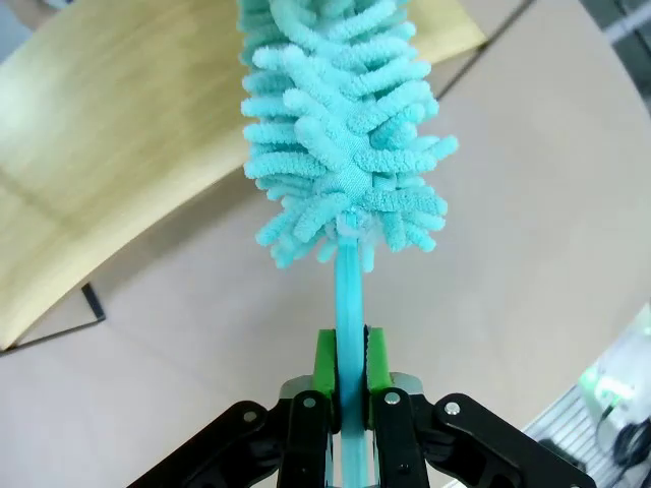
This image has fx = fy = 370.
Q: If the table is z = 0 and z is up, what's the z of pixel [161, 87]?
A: 0 cm
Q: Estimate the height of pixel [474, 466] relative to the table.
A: 11 cm
